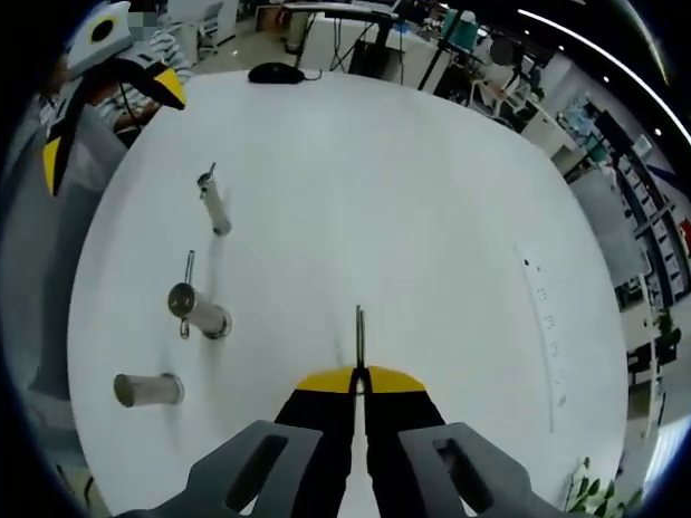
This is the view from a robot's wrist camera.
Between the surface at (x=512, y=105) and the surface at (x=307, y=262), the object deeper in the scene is the surface at (x=512, y=105).
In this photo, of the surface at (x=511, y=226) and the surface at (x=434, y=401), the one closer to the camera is the surface at (x=434, y=401).
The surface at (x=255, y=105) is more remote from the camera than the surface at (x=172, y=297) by 19.3 centimetres.
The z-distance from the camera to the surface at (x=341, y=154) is 27.1 centimetres.
